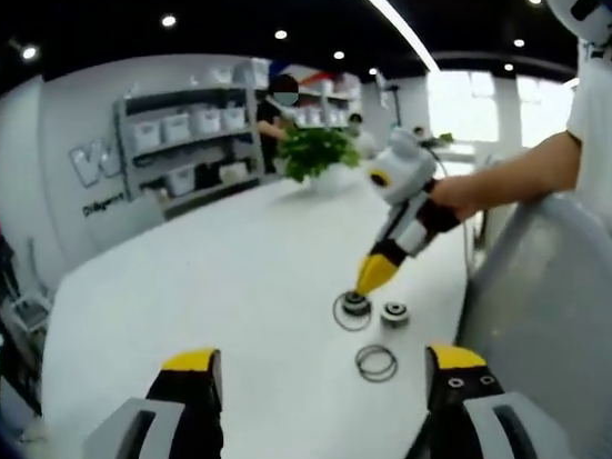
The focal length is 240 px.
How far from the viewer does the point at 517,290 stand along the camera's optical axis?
0.629 ft

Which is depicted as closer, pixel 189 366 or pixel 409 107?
pixel 189 366

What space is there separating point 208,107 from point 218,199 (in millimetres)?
1175

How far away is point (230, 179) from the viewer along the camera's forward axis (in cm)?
248.1

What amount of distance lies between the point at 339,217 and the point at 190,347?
538 mm

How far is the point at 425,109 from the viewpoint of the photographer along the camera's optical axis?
4172mm

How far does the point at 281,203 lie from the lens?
936mm

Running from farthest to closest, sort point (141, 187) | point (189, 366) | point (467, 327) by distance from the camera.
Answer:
point (141, 187) > point (467, 327) > point (189, 366)

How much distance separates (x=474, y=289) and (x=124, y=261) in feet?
3.14

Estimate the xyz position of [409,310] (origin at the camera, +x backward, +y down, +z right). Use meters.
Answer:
(-0.271, 0.104, 0.133)

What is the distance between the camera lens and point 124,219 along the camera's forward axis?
3.239 feet

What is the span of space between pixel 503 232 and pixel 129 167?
2322 millimetres

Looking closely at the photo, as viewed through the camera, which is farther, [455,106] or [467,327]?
[455,106]

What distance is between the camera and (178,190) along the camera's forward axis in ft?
7.05

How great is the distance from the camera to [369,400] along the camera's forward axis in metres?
0.18

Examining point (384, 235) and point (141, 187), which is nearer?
point (384, 235)

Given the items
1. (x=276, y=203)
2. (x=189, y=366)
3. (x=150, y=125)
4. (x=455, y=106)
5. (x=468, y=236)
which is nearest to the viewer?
(x=189, y=366)

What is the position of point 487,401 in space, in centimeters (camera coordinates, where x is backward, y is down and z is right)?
(-4.5, 5.7, 6.0)

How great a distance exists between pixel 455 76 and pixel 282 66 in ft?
11.73

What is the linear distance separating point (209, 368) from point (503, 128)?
17.860 ft

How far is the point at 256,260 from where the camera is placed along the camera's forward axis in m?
0.51

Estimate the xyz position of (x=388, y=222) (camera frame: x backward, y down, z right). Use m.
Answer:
(-0.285, -0.009, 0.103)

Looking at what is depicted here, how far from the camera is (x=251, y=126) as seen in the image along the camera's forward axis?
2.33 metres
